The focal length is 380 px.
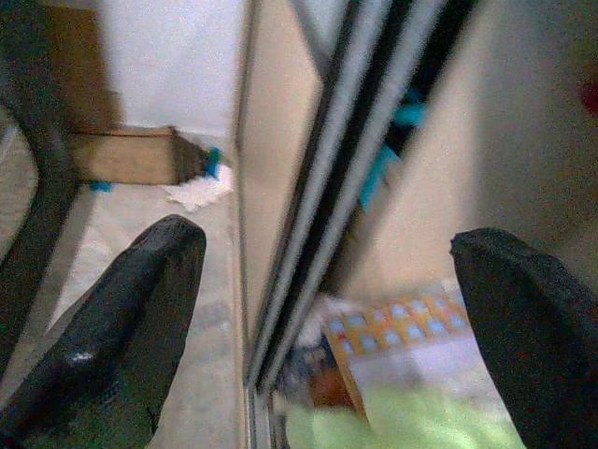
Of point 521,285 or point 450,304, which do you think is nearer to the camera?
point 521,285

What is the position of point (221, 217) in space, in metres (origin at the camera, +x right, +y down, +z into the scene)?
(-0.251, -0.010, 1.217)

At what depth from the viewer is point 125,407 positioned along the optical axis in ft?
0.199

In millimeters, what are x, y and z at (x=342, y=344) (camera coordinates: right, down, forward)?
(67, 195, 593)

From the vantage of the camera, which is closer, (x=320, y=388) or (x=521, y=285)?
(x=521, y=285)

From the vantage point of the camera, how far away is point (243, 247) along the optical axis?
1.046 metres

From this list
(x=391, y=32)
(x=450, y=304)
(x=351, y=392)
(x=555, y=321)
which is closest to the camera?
(x=555, y=321)

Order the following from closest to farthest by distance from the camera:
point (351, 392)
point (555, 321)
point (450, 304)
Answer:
point (555, 321) < point (351, 392) < point (450, 304)

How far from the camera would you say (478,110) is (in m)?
0.454

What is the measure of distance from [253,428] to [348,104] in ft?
2.227

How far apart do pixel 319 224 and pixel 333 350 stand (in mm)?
249

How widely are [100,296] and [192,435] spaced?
85.8 cm

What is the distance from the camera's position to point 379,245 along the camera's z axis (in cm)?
60.5

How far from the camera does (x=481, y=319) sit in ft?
0.290

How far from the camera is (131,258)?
71 mm

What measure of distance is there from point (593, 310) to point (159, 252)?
78mm

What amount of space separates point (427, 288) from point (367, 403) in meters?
0.357

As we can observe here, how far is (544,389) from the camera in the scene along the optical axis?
0.218 feet

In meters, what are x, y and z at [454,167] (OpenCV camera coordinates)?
(0.210, -0.072, 0.511)

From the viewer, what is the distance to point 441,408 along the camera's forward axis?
1.195 feet

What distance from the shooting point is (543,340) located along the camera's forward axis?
0.218 ft

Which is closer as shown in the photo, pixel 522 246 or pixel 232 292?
pixel 522 246

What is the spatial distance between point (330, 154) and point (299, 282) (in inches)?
8.36
